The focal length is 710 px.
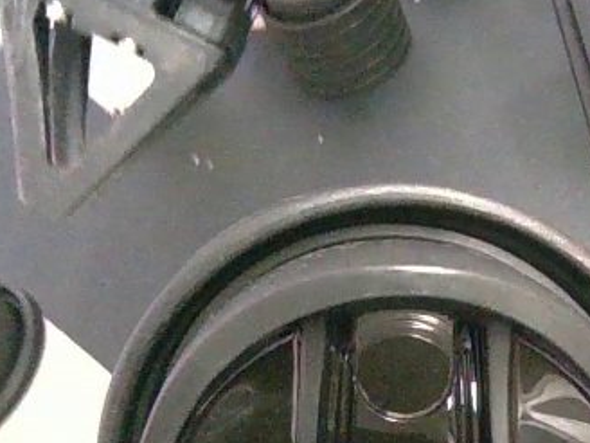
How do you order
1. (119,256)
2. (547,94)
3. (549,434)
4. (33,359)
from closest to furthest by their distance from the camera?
1. (549,434)
2. (33,359)
3. (547,94)
4. (119,256)

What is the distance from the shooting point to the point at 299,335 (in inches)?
3.52

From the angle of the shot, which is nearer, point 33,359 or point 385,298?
point 385,298

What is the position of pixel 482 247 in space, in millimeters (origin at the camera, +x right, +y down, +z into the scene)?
(27, 4, 100)

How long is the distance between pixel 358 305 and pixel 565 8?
0.44m

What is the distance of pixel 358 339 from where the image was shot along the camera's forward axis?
3.51 inches

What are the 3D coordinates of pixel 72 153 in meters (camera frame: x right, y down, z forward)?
(-0.074, -0.022, 0.254)

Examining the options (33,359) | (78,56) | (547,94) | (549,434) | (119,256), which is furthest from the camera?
(119,256)

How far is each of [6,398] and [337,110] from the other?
28.3 centimetres

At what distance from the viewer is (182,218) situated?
1.625 ft

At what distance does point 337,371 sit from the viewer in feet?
0.29

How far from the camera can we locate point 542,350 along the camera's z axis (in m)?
0.09

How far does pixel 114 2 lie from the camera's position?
0.22m

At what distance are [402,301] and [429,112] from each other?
39.0cm

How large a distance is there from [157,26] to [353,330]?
15.2 cm

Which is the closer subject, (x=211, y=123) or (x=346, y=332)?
(x=346, y=332)

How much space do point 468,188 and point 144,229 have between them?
22.6cm

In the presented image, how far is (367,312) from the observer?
8.9 centimetres

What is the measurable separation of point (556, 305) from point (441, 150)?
1.193 feet

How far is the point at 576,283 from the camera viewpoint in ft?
0.32

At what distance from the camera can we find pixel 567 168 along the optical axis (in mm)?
392

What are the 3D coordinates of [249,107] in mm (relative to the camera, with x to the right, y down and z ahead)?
(-32, -83, 535)
